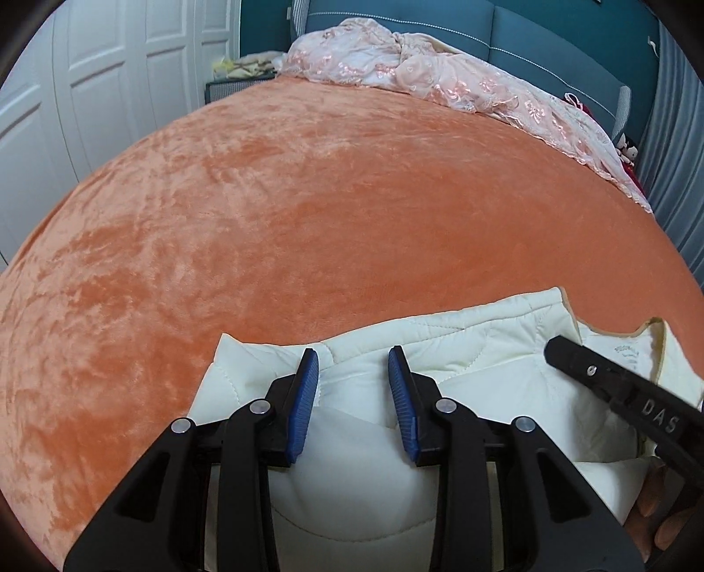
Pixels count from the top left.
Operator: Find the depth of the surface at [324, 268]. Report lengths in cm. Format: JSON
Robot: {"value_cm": 16.8}
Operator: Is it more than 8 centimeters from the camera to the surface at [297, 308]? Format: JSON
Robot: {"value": true}
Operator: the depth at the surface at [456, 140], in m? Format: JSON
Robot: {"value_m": 0.400}
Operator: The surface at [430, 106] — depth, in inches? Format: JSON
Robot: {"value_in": 23.9}
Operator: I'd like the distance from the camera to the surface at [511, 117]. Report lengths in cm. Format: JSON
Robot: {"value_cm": 67.9}
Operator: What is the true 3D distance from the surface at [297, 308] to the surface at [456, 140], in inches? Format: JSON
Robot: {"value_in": 16.8}
